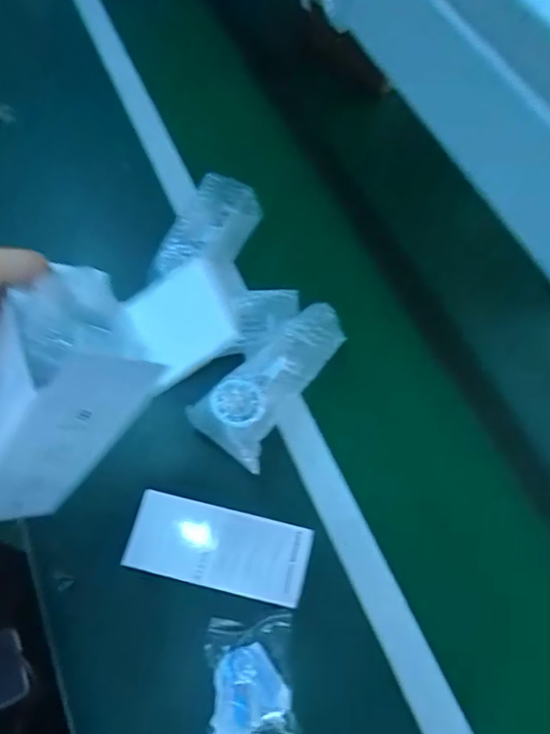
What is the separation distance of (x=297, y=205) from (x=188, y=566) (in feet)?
1.762

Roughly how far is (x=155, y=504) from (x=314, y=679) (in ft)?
0.933

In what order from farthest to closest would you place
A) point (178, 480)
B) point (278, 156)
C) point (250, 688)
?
point (278, 156) > point (178, 480) > point (250, 688)

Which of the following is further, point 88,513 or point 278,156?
point 278,156

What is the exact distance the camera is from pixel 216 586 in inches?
17.43

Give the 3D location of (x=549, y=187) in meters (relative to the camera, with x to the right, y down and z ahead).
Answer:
(0.240, -0.157, 0.443)

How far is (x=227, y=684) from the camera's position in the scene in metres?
0.446

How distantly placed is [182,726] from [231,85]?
126.5 centimetres

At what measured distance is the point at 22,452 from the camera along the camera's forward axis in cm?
31.2

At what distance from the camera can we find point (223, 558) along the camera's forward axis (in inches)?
17.88

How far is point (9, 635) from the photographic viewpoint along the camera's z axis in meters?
0.370

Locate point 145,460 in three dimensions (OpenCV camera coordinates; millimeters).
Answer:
(-151, 109, 574)

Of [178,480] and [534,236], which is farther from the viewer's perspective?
[178,480]

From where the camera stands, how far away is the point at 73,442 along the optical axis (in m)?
0.314

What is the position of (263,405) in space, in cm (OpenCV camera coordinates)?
(-1.3, 4.2, 53.6)

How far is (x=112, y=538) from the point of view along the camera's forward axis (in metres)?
0.556

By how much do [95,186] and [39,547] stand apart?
533 millimetres

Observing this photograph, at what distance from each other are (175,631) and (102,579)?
103mm

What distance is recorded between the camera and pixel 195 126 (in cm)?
148.6

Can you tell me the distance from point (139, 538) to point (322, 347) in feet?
0.930

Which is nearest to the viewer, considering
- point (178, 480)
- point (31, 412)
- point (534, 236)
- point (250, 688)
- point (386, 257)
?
point (31, 412)

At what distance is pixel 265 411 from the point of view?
535 millimetres

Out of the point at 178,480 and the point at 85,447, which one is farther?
the point at 178,480
